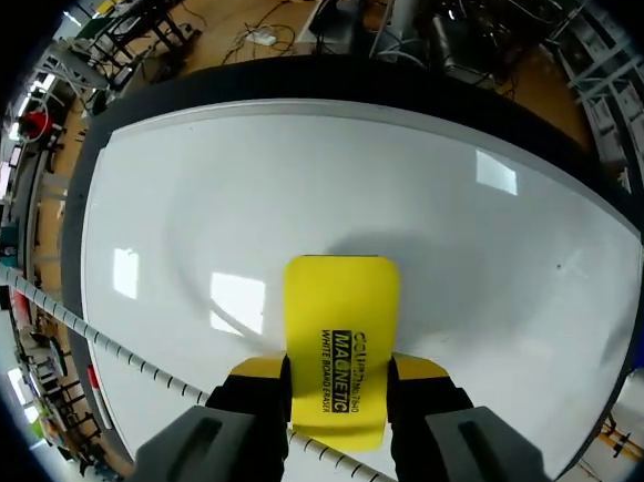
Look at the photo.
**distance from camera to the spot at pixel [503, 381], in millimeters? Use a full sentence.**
The estimated depth of the spot at pixel [503, 381] from the camera is 124 millimeters.

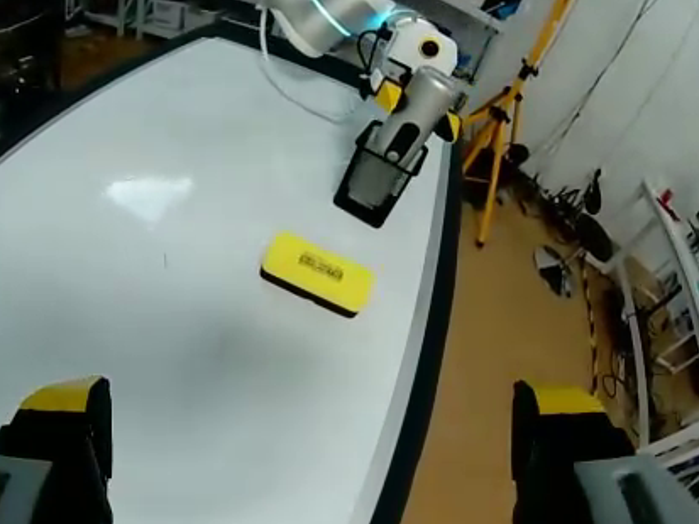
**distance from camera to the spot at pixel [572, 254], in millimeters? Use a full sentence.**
The estimated depth of the spot at pixel [572, 254] from the camera is 2030 millimeters.

